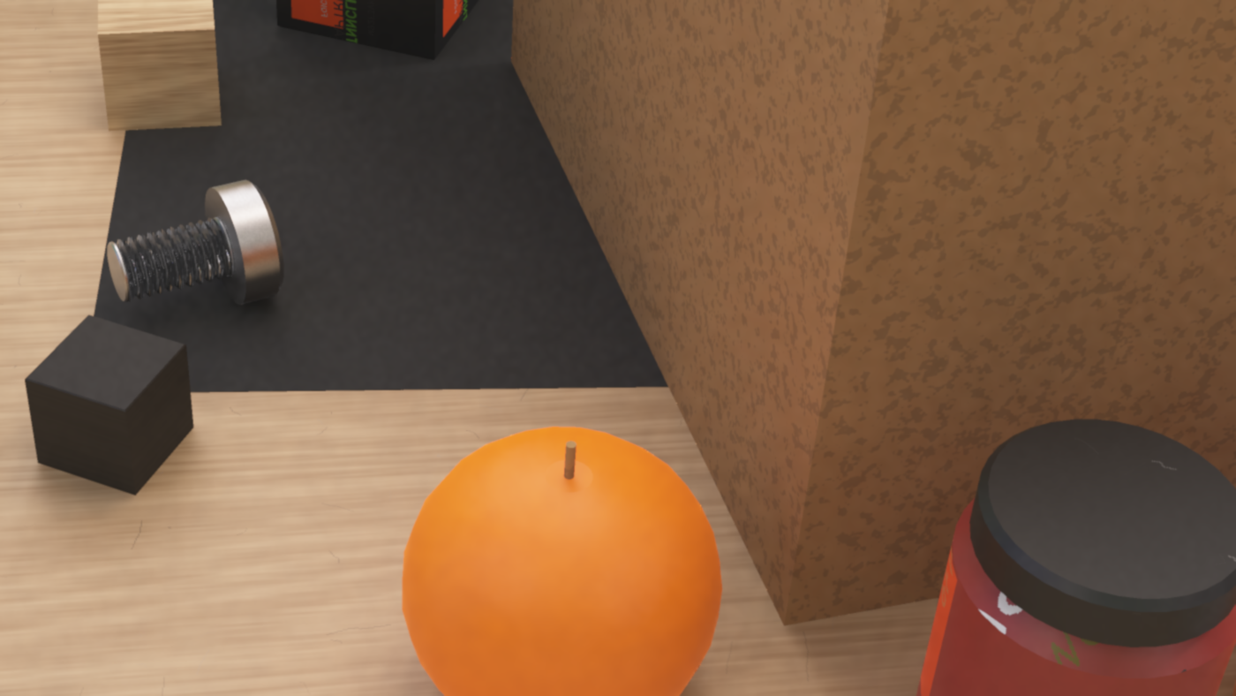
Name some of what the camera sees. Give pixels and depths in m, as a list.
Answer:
- block (110, 404): 0.557 m
- jar (1089, 571): 0.436 m

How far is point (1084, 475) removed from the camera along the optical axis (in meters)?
0.46

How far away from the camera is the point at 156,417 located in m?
0.57

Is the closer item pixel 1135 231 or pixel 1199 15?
pixel 1199 15

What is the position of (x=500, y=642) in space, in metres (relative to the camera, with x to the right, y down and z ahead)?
(-0.028, 0.069, 0.472)

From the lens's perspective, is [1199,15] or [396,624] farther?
[396,624]

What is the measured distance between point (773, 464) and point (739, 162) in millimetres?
81

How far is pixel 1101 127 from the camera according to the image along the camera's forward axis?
0.47 metres

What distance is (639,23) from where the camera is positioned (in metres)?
0.60

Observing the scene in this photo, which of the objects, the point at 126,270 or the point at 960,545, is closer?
the point at 960,545

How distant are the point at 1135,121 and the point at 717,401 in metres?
0.16

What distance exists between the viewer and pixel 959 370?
509 mm

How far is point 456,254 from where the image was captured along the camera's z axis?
67.4cm

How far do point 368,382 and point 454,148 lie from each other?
132 mm

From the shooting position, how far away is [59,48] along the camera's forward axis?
2.490 feet

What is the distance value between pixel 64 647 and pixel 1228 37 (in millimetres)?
329

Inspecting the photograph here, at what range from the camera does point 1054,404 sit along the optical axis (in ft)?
1.73

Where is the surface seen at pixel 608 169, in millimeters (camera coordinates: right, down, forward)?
(-3, -58, 660)
